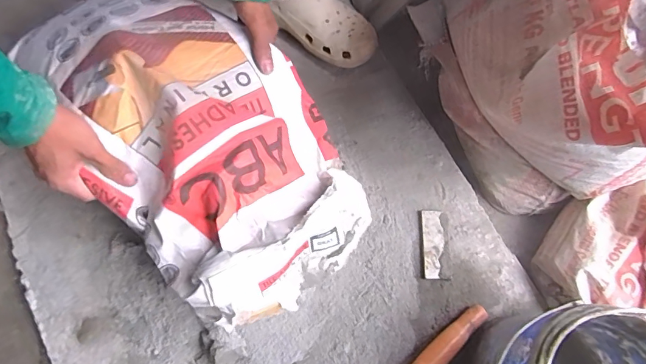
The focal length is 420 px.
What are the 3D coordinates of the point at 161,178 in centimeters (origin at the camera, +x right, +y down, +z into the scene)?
(-18.4, -0.5, 48.4)

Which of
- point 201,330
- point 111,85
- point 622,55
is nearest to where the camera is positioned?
point 622,55

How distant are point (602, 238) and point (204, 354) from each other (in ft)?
1.84

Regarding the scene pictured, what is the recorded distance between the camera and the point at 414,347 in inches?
23.07

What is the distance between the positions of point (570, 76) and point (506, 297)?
0.34 meters

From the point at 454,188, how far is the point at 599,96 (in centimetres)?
29.4

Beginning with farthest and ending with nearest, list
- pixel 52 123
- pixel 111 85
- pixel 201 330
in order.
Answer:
pixel 201 330 > pixel 111 85 > pixel 52 123

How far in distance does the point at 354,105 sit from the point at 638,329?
1.571 ft

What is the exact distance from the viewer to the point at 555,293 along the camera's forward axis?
0.62 meters

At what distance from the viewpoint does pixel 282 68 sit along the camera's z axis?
0.54m

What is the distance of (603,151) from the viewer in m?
0.47

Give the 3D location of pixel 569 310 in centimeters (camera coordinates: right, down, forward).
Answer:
(25.7, 13.4, 44.2)

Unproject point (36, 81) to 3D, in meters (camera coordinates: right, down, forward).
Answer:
(-0.280, -0.098, 0.415)

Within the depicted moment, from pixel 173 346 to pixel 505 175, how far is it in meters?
0.53

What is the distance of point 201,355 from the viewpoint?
1.857 feet

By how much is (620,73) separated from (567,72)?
0.07 metres

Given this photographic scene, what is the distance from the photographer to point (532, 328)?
460 millimetres

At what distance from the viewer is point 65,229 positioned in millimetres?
618

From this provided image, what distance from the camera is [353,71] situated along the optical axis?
2.386ft

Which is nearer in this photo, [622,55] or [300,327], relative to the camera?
[622,55]

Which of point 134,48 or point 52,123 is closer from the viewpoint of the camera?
point 52,123

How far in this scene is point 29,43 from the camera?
0.57 m
